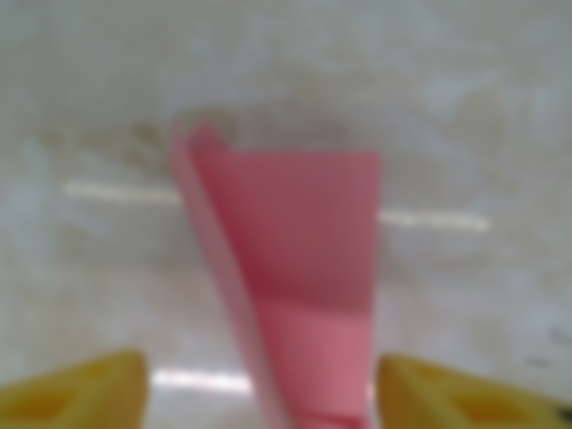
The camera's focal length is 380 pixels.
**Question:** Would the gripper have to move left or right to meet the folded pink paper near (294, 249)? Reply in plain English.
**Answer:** Looks like right.

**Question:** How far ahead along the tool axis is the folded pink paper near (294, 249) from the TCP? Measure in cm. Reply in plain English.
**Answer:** I'd say 4.5 centimetres.

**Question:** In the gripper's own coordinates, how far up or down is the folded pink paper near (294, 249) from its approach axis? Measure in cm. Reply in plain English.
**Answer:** Should be 1.0 centimetres up.

